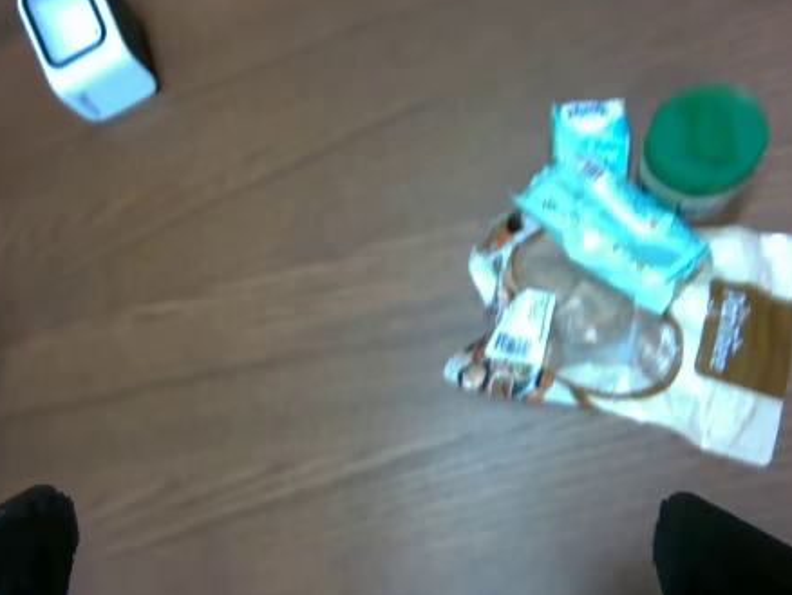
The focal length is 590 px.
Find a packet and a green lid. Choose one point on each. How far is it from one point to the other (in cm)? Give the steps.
Packet: at (684, 369), depth ≈ 37.8 cm
Green lid: at (704, 145), depth ≈ 34.9 cm
Gap across the image ≈ 13.8 cm
Depth gap = 37.8 - 34.9 = 2.9 cm
Total distance = sqrt(gap across the image^2 + depth gap^2) = sqrt(13.8^2 + 2.9^2) = 14.1 cm
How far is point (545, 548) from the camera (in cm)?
41.0
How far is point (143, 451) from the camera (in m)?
0.53
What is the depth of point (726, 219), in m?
0.41
